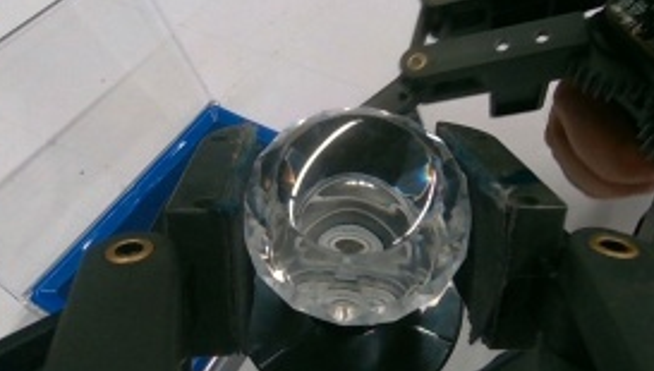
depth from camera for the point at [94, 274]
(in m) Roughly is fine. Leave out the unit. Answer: 0.07
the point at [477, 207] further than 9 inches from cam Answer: No
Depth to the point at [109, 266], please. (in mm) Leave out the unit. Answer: 72
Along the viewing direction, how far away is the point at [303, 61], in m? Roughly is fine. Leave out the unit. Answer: 0.33
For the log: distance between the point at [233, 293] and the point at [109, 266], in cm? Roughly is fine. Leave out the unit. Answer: 2
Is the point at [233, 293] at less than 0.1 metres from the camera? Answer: Yes
